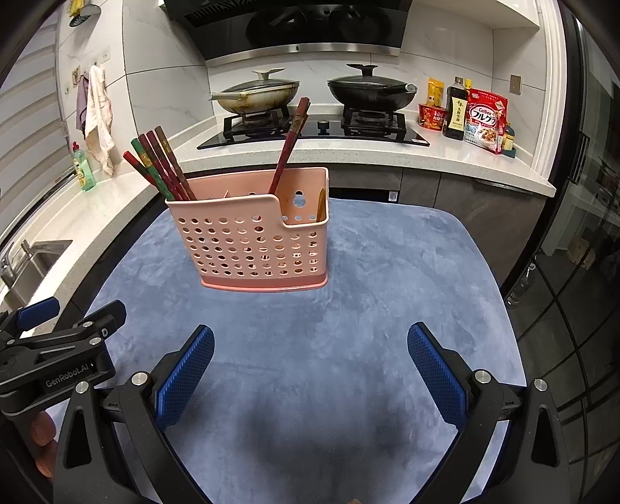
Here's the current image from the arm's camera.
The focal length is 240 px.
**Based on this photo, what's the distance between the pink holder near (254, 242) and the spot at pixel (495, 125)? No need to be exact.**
39 inches

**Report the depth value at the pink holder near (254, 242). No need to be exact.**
10 inches

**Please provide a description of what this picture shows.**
The picture shows a kitchen viewed from a gripper-mounted camera, with a perforated pink basket holding chopsticks on a blue surface in front of a counter with two lidded pans on a stove.

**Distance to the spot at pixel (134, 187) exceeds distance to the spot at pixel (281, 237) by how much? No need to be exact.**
10 inches

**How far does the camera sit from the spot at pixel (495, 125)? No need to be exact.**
24 inches

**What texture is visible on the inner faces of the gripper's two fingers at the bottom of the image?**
The blue inner faces have a fine, closely spaced textured pattern.

